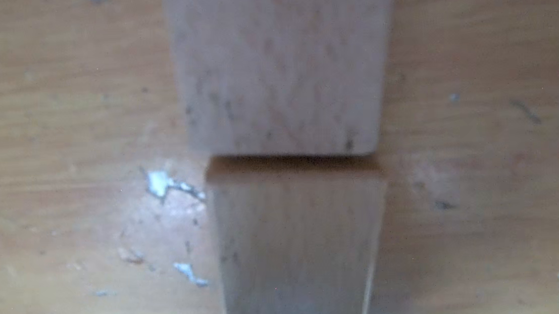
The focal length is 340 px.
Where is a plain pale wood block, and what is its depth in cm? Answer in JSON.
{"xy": [280, 286], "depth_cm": 6.8}
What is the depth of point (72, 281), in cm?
8.6
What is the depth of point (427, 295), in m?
0.085
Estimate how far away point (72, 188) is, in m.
0.073
